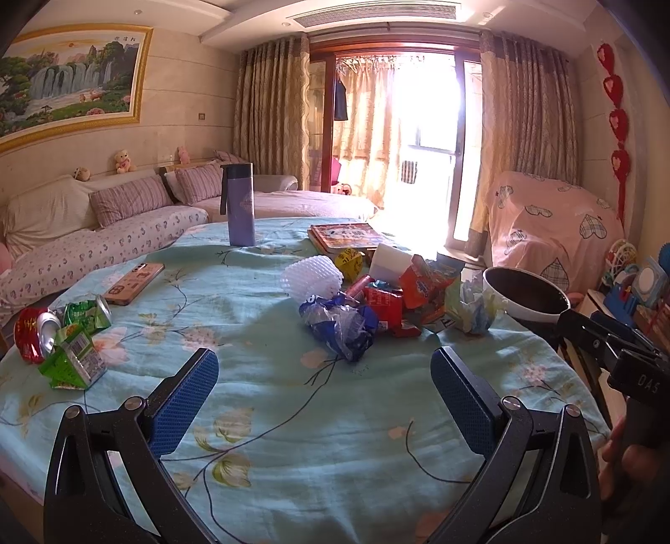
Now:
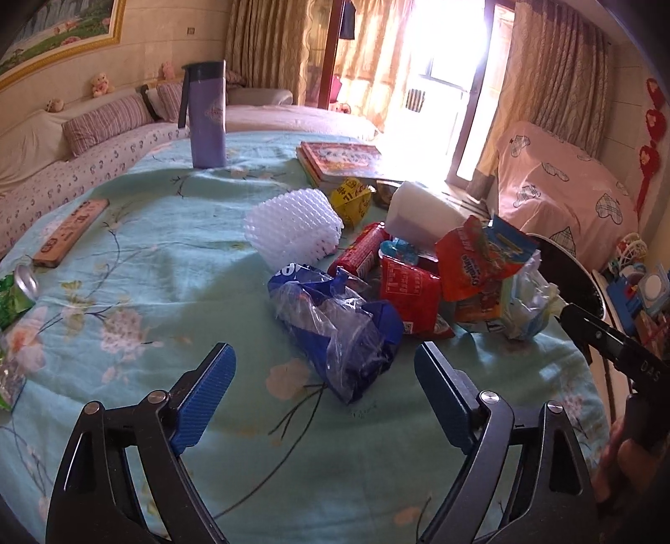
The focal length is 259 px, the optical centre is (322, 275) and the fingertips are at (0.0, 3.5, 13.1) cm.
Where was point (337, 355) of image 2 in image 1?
[341, 333]
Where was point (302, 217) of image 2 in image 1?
[316, 271]
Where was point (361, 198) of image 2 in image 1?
[355, 260]
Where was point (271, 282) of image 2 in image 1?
[301, 307]
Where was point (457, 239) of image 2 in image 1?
[411, 271]
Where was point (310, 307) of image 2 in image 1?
[324, 310]
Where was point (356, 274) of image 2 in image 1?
[350, 298]
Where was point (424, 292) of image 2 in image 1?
[392, 303]
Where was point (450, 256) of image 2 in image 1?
[409, 283]
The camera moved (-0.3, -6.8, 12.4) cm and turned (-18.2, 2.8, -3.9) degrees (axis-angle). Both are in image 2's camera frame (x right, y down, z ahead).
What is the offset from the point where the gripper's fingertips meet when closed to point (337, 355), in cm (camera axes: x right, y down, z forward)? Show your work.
Same point in image 1: (341, 333)
Lens distortion: small
Without the rotation = (341, 333) rotated by (18.2, -2.8, 3.9) degrees = (327, 250)
Disparity in y = 250 - 355 = -105 px
Pixels from centre = 250 - 275 = -25 px
Depth = (focal length × move down - pixels from centre × move ahead) / disparity = (259 × (-6.8) - (-25) × 12.4) / (-105) = (-1761.2 - (-310)) / (-105) = -1451.2 / (-105) = 13.8 cm
Right of the camera = (x - centre x) × depth / focal length = (337 - 322) × 13.8 / 259 = 0.8 cm
Down from the camera = (y - centre y) × depth / focal length = (355 - 275) × 13.8 / 259 = 4.3 cm
Offset = (right, down, depth) - fingertips = (0.8, 4.3, 13.8) - (0.0, 3.5, 13.1) = (0.8, 0.8, 0.7) cm
Between the fingers? maybe
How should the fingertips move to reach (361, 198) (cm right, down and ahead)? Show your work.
Same point in image 1: (355, 260)
Lens distortion: too large to triangulate
Estimated depth ≈ 27.4 cm
Right of the camera ≈ 4.3 cm
Down from the camera ≈ -8.4 cm
Offset = (right, down, depth) - fingertips = (4.3, -8.4, 27.4) - (0.0, 3.5, 13.1) = (4.3, -11.9, 14.3) cm
Between the fingers? no
